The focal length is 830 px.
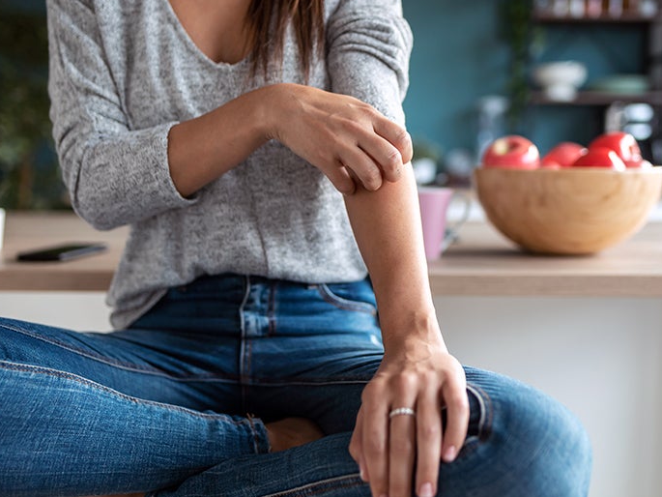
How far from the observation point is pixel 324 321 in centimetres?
102

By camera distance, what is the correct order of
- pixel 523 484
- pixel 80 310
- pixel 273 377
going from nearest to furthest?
pixel 523 484
pixel 273 377
pixel 80 310

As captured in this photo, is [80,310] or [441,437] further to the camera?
[80,310]

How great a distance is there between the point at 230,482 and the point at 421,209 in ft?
1.91

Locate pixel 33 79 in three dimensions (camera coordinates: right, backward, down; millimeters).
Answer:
(-1660, -4610, -940)

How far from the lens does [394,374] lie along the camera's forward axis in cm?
72

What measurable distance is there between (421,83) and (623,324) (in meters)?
3.71

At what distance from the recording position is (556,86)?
4.59m

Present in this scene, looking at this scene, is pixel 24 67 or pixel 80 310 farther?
pixel 24 67

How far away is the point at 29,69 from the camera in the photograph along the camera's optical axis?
466 centimetres

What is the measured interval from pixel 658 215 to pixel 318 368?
2820 millimetres

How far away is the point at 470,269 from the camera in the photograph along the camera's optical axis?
47.1 inches

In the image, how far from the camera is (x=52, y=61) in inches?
45.0

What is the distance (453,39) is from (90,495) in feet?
14.5

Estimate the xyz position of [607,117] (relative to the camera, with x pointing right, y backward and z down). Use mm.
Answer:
(1558, -4685, -738)

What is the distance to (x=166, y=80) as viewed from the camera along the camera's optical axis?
1.10 metres

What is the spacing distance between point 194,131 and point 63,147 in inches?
8.8

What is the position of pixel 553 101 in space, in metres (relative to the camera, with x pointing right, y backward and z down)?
(1.22, -4.55, -0.81)

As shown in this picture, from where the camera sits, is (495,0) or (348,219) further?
(495,0)

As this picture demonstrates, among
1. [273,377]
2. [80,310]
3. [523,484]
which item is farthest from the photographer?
[80,310]

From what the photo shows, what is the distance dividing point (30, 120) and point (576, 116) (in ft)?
10.0

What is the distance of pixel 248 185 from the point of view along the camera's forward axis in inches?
42.2

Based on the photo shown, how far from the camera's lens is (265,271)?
3.38ft
